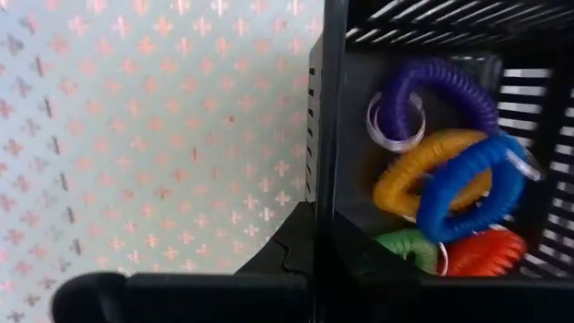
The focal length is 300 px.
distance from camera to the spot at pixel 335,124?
2.9 inches
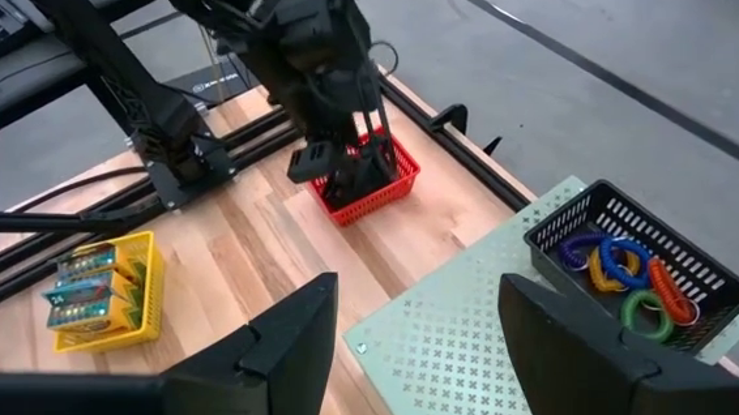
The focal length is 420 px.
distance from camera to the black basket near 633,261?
15.8 inches
